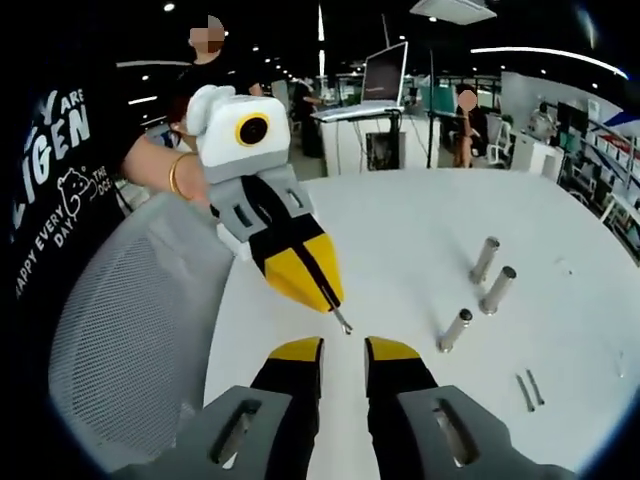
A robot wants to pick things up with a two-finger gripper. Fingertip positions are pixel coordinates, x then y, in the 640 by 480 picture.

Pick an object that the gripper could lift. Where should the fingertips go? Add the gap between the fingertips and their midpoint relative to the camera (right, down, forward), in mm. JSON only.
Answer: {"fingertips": [[429, 344], [473, 318]], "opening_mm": 56, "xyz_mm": [110, 80, 160]}

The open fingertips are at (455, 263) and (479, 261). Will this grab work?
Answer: No

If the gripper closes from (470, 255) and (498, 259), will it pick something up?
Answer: Yes

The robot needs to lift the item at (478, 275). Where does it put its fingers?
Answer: [[472, 252], [498, 266]]

